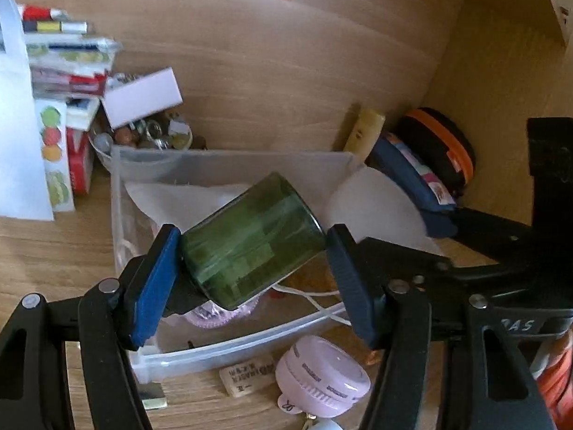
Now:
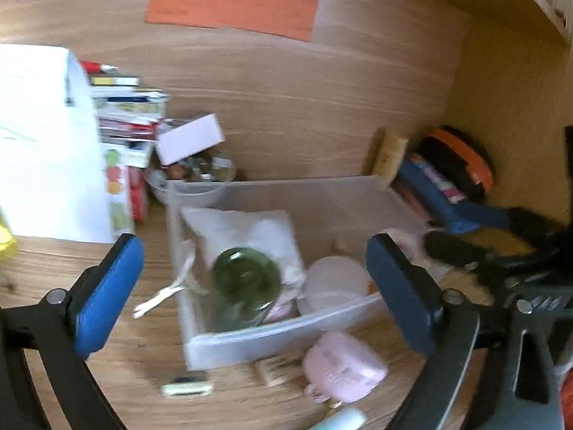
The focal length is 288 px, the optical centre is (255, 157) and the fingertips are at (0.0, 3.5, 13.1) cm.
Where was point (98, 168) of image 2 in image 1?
[35, 130]
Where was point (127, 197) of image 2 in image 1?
[67, 165]
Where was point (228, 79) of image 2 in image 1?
[194, 34]
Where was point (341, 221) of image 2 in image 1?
[310, 201]
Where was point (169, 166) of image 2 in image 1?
[118, 129]
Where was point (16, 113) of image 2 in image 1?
out of view
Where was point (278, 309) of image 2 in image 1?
[244, 307]
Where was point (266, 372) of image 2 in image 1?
[231, 382]
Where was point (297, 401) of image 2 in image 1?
[268, 413]
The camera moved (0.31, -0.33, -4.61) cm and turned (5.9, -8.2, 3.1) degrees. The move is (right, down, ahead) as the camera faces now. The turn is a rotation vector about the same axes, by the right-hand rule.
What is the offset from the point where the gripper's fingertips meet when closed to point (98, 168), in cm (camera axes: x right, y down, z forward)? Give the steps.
Match in image 1: (35, 130)
Lens distortion: too large to triangulate
Depth by eye ≈ 23.2 cm
Right of the camera ≈ -14.1 cm
Down from the camera ≈ 1.0 cm
Offset = (right, down, depth) - fingertips = (-14.1, 1.0, 23.2) - (0.0, 3.5, 13.1) = (-14.1, -2.5, 10.1) cm
Would the fingertips close on that exact spot? no
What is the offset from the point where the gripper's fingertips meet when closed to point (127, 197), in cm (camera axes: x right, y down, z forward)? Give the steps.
Match in image 1: (67, 165)
Lens distortion: too large to triangulate
Depth by eye ≈ 27.1 cm
Right of the camera ≈ -13.0 cm
Down from the camera ≈ 4.0 cm
Offset = (right, down, depth) - fingertips = (-13.0, 4.0, 27.1) - (0.0, 3.5, 13.1) = (-13.0, 0.5, 14.0) cm
Would the fingertips close on that exact spot? no
